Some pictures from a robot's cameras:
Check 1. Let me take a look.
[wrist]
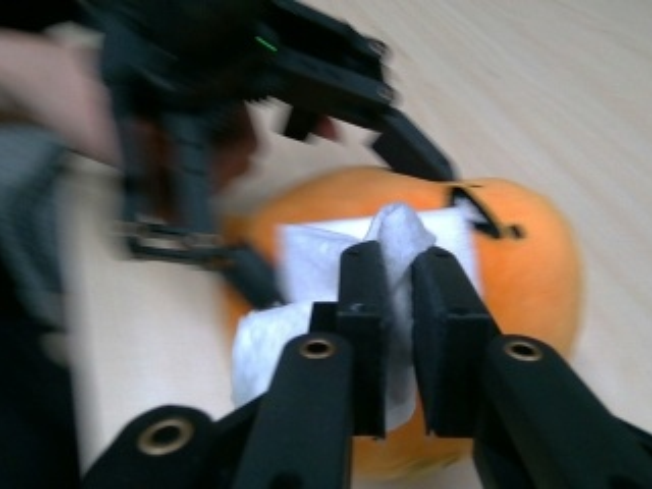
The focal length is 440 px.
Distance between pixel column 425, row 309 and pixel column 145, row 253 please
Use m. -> Somewhere around 0.10 m.
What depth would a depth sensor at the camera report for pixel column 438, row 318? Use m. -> Roughly 0.07 m from the viewpoint.
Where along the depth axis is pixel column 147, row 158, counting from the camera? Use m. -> Pixel column 147, row 158 sits about 0.15 m away.
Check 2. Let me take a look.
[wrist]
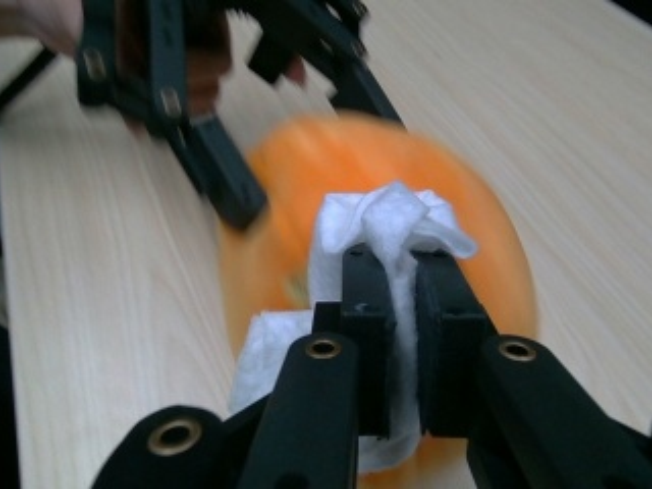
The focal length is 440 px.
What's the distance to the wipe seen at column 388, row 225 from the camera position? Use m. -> The wipe seen at column 388, row 225 sits about 0.09 m away.
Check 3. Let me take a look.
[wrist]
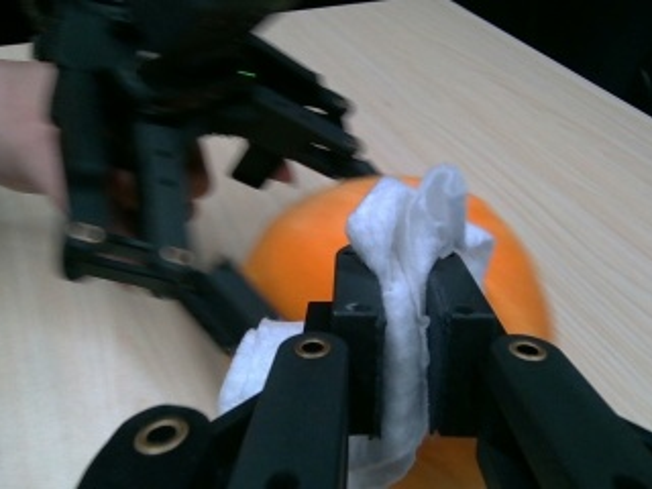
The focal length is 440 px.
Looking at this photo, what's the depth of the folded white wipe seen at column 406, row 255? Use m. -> 0.09 m, roughly.
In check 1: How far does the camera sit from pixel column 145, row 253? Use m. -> Depth: 0.14 m.
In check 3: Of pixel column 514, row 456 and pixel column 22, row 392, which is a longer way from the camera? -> Pixel column 22, row 392 is more distant.
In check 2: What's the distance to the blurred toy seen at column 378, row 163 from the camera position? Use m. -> Approximately 0.12 m.
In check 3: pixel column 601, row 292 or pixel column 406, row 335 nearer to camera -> pixel column 406, row 335
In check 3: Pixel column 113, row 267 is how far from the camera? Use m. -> Maybe 0.12 m.
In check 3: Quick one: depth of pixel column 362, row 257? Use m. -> 0.09 m.
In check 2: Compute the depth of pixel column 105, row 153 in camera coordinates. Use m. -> About 0.30 m from the camera.
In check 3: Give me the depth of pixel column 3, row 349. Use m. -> It's 0.23 m away.
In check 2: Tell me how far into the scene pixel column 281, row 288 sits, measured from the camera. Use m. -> That's 0.11 m.
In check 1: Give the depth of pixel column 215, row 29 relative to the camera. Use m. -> Around 0.15 m.
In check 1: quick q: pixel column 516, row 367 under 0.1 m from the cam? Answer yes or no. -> Yes.
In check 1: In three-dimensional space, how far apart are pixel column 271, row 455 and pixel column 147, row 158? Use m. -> Close to 0.13 m.
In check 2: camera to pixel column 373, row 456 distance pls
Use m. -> The depth is 0.09 m.
